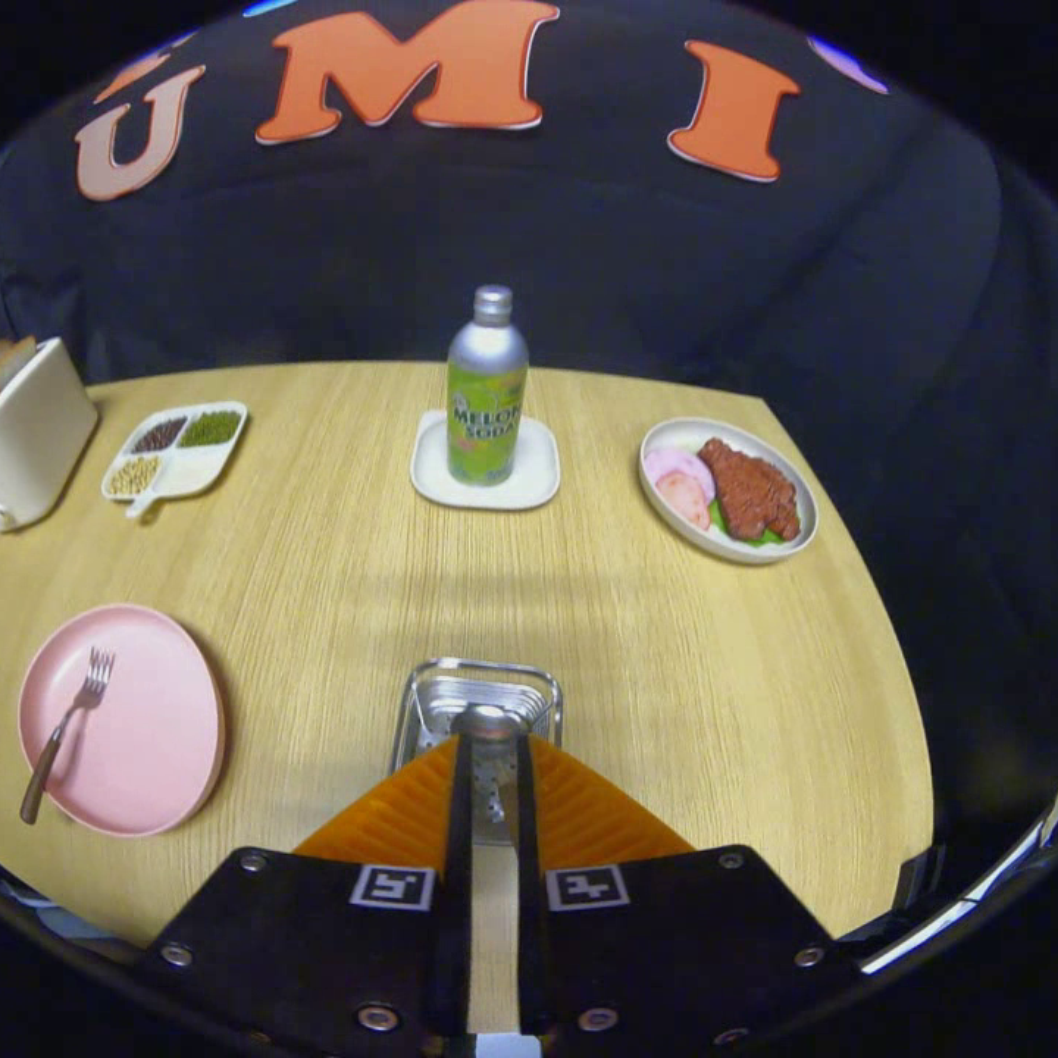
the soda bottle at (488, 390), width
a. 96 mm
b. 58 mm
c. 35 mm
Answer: b.
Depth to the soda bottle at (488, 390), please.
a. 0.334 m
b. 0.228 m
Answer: a.
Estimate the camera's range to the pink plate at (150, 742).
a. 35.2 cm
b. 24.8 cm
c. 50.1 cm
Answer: b.
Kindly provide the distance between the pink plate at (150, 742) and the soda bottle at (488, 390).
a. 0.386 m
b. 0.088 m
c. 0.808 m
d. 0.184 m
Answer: a.
